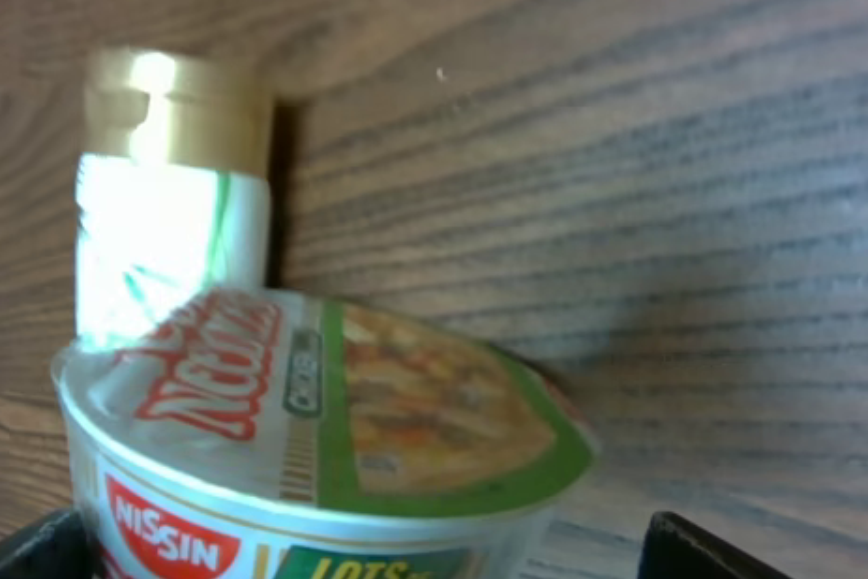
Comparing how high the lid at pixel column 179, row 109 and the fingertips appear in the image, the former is higher.
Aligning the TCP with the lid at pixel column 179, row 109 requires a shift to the left.
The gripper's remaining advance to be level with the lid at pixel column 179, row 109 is 8.4 centimeters.
